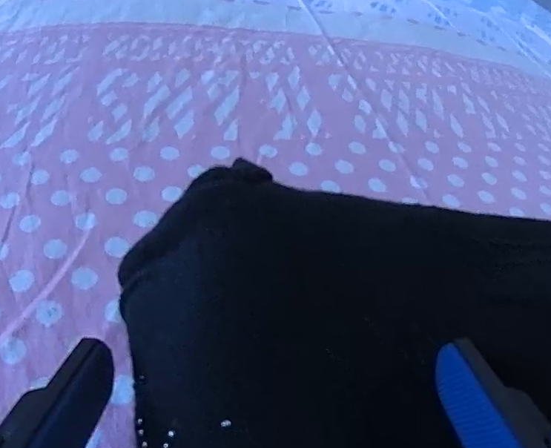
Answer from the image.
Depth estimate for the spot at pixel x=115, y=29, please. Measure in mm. 308 mm.
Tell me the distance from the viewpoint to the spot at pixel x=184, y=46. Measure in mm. 303 mm.
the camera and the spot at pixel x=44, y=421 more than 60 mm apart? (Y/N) Y.
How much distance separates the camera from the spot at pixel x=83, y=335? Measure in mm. 141 mm.
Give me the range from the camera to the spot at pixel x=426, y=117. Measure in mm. 288 mm.
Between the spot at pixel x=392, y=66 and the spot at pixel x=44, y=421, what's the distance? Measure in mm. 344 mm.
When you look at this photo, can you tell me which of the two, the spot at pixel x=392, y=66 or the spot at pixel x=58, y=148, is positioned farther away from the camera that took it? The spot at pixel x=392, y=66.
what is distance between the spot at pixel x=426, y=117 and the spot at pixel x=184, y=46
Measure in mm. 176 mm.
